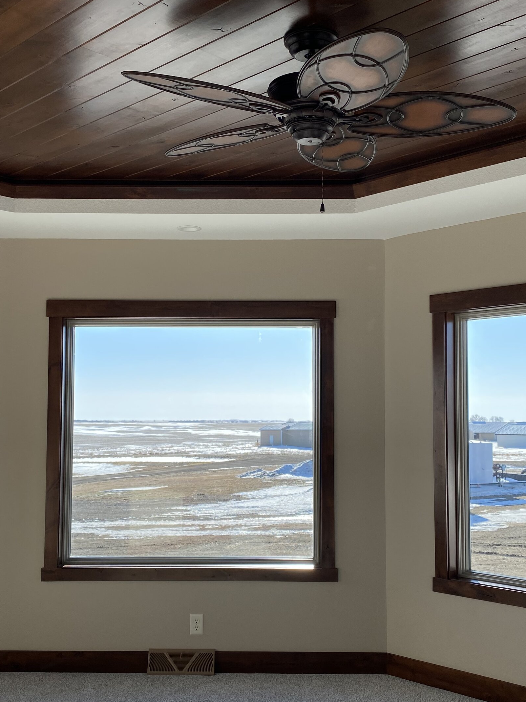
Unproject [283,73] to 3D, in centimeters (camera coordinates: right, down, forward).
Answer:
(7, -98, 286)

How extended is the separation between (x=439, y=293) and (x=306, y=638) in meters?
2.05

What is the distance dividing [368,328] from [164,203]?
1.40 meters

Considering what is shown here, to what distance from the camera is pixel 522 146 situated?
3376 millimetres

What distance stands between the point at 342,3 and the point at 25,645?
3.70m

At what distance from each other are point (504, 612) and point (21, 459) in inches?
108

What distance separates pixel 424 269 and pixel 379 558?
1.65m

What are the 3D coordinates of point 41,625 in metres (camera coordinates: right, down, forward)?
(-1.25, 1.55, 4.40)

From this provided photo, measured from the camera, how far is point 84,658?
14.3 ft

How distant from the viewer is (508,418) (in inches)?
163

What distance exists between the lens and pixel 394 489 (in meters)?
4.46

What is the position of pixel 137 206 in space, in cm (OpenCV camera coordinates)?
(-63, -72, 398)

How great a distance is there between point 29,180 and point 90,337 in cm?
102

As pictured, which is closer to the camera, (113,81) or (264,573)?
(113,81)

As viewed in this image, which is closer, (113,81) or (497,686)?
(113,81)

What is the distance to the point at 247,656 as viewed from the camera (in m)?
4.35

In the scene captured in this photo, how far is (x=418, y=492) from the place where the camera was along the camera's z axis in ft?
14.3

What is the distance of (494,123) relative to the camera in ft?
7.64

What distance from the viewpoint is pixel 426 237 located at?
4441 mm

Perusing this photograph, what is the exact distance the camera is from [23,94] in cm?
299
